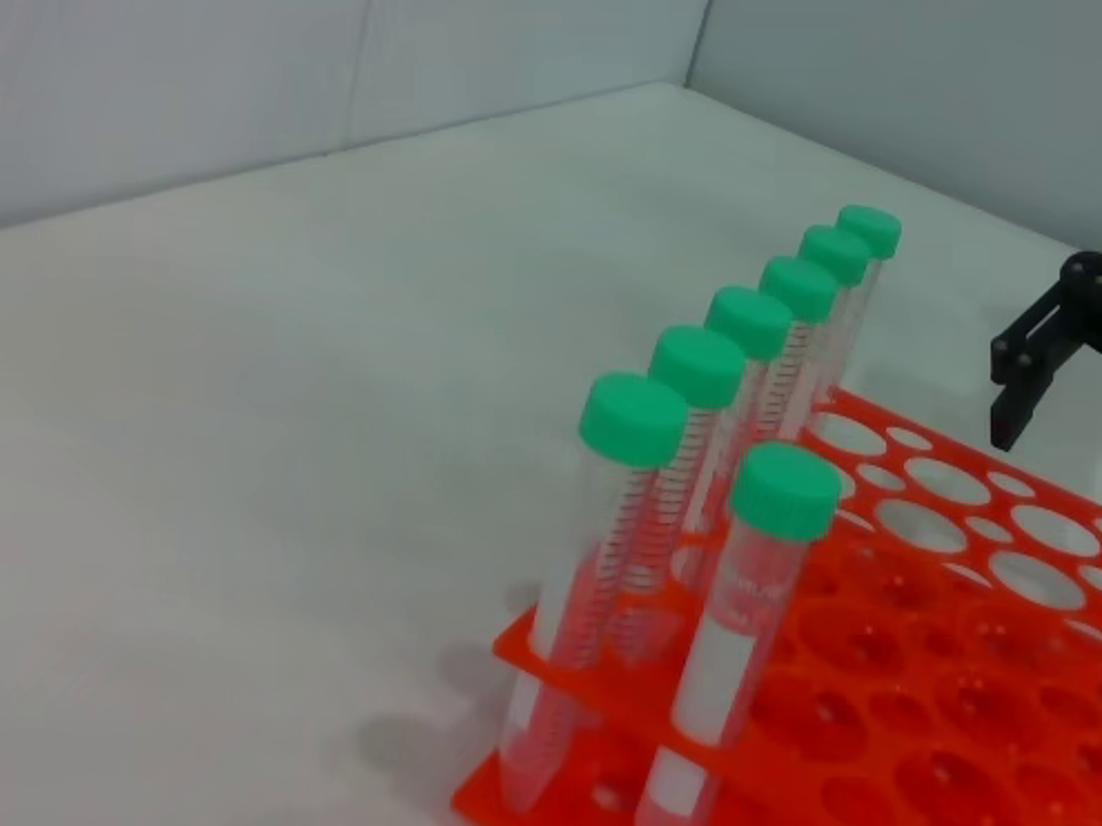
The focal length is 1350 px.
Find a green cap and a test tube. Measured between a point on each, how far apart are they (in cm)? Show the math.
Green cap: pixel (784, 490), depth ~ 25.8 cm
Test tube: pixel (631, 424), depth ~ 26.6 cm
Offset in the image plane ~ 3.2 cm
Depth offset = 26.6 - 25.8 = 0.8 cm
Straight-line distance = sqrt(offset in the image plane**2 + depth offset**2) = sqrt(3.2**2 + 0.8**2) = 3.3 cm
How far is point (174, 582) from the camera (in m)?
0.366
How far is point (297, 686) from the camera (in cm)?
34.6
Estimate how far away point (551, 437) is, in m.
0.491
